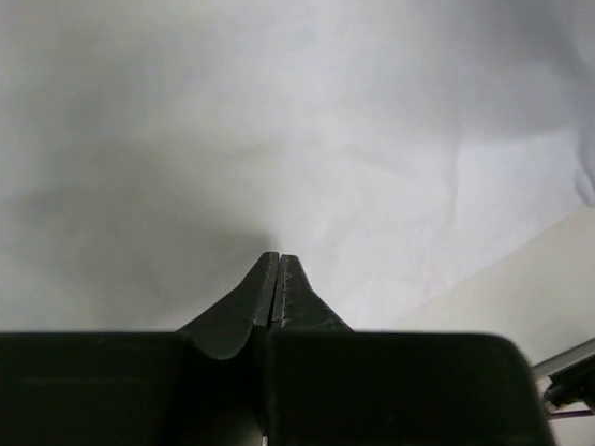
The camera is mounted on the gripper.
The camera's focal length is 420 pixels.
What is the distance between the camera and the spot at (441, 25)?
(A) 29 cm
(B) 14 cm
(C) 61 cm
Answer: (B) 14 cm
If you stretched a string from the spot at (543, 88) straight to the spot at (80, 181), how long would it be?
(A) 3 cm
(B) 5 cm
(C) 18 cm
(D) 10 cm
Answer: (C) 18 cm
Give me the range from the camera to the spot at (342, 27).
(A) 13 cm
(B) 47 cm
(C) 24 cm
Answer: (A) 13 cm
At what distance from the camera does the spot at (80, 181) appear?
(A) 12 cm
(B) 25 cm
Answer: (A) 12 cm
ok so the spot at (543, 88) and the spot at (250, 292), which one is further away from the camera in this shot
(A) the spot at (250, 292)
(B) the spot at (543, 88)
Answer: (B) the spot at (543, 88)
From where this photo was taken, how far away is the spot at (455, 47)?
(A) 24 cm
(B) 39 cm
(C) 15 cm
(D) 62 cm
Answer: (C) 15 cm
Distance of the spot at (544, 292) from the lens?
(A) 14 cm
(B) 66 cm
(C) 31 cm
Answer: (C) 31 cm
